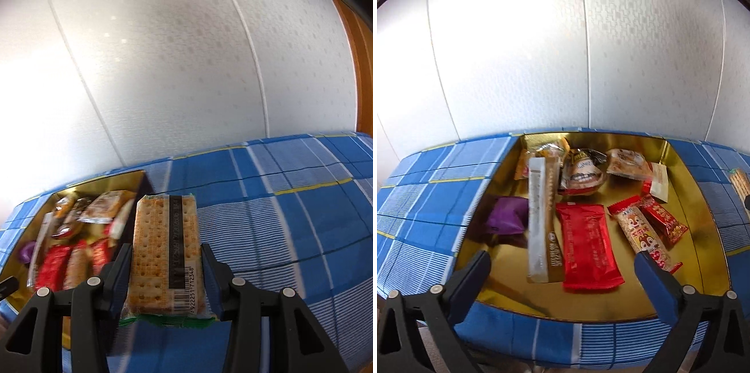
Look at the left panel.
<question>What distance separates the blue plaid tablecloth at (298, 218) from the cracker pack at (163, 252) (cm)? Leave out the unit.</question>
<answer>16.7</answer>
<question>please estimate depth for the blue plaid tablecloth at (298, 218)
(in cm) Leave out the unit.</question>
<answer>17.8</answer>
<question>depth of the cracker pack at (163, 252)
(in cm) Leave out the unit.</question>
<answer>10.0</answer>
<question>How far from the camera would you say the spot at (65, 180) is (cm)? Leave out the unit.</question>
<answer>51.1</answer>
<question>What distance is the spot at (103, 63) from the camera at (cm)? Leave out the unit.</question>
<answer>30.6</answer>
